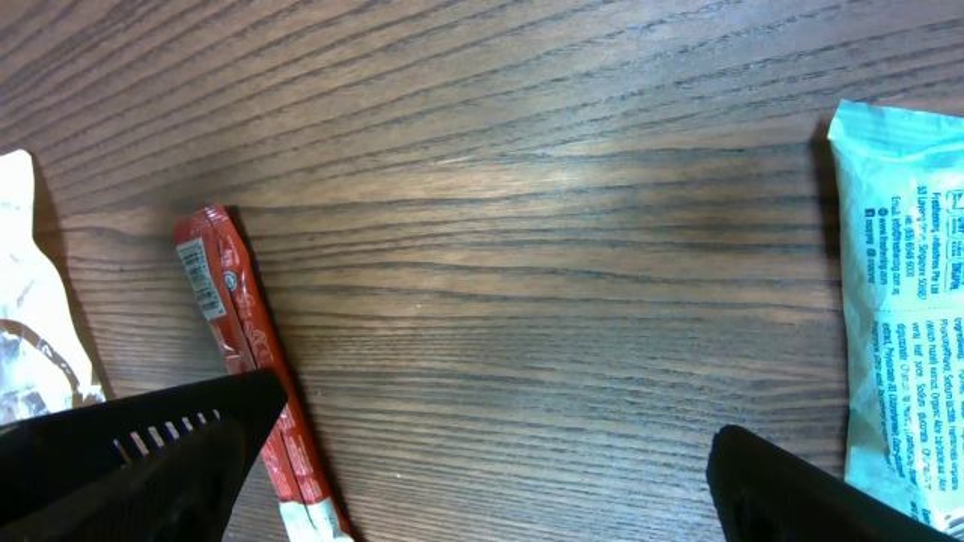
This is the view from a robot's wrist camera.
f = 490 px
gap fingertips the packet located at column 213, row 250 - 0.15 m
